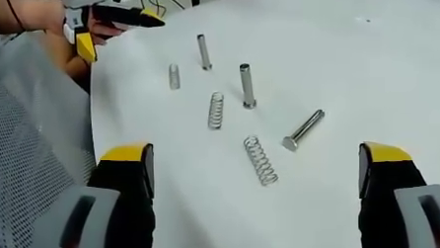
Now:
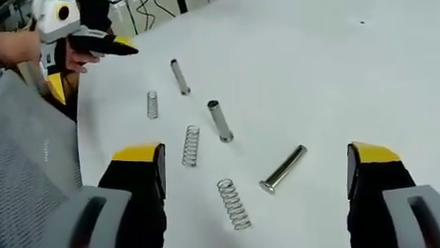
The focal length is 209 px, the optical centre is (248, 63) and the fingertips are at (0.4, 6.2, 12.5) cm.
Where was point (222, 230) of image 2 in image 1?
[249, 185]
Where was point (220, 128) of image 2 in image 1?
[246, 93]
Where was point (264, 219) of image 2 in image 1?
[288, 174]
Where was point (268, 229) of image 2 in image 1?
[291, 184]
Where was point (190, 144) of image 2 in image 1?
[215, 109]
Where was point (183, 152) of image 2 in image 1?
[209, 116]
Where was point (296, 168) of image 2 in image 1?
[316, 128]
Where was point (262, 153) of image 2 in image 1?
[284, 117]
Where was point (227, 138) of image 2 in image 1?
[250, 105]
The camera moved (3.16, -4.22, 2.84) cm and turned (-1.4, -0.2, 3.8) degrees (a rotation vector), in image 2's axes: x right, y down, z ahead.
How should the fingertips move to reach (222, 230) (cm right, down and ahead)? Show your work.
In image 1: (249, 185)
Lens distortion: too large to triangulate
Depth ≈ 13.9 cm
Right of the camera ≈ -2.3 cm
Down from the camera ≈ 14.7 cm
Offset = (right, down, depth) - fingertips = (-2.3, 14.7, 13.9) - (0.4, 6.2, 12.5) = (-2.7, 8.5, 1.4) cm
Is that point where the fingertips would close? no
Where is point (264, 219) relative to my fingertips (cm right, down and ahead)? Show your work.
In image 1: (288, 174)
Lens distortion: too large to triangulate
Depth ≈ 14.5 cm
Right of the camera ≈ 1.4 cm
Down from the camera ≈ 13.7 cm
Offset = (right, down, depth) - fingertips = (1.4, 13.7, 14.5) - (0.4, 6.2, 12.5) = (1.0, 7.5, 2.0) cm
Is that point where the fingertips would close? no
